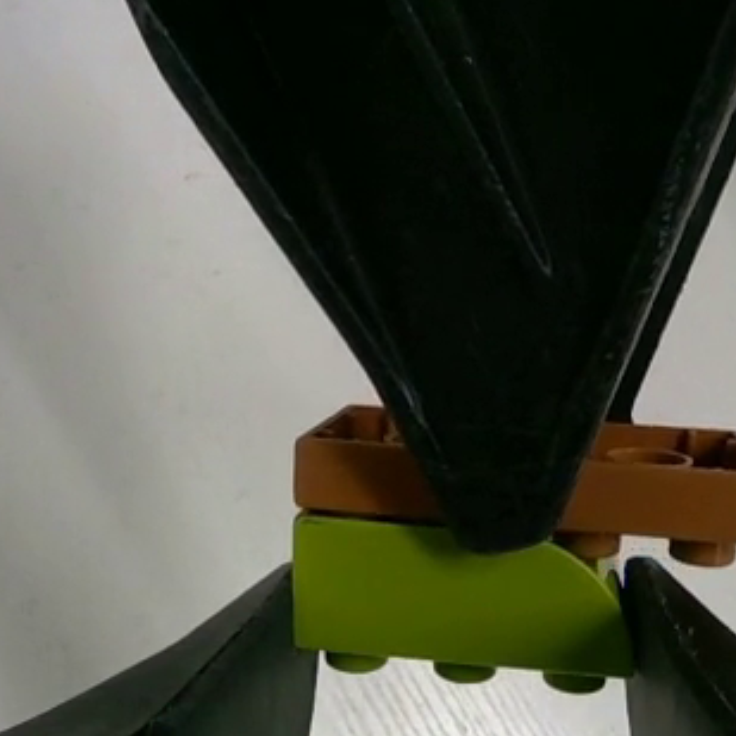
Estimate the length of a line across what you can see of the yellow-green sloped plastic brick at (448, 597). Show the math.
Physical span ~ 4.4 cm
Edges: (293, 583), (620, 613)
Apparent span = sqrt((620 - 293)**2 + (613 - 583)**2) = 328 px
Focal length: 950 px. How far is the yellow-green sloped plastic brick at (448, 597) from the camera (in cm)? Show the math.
Depth = focal length * physical span / apparent span = 950 * 4.4 / 328 = 12.7 cm
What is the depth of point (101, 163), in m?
0.32
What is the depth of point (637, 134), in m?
0.09
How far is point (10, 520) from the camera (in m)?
0.28
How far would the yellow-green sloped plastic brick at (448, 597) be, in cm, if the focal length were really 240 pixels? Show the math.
Depth = focal length * physical span / apparent span = 240 * 4.4 / 328 = 3.2 cm
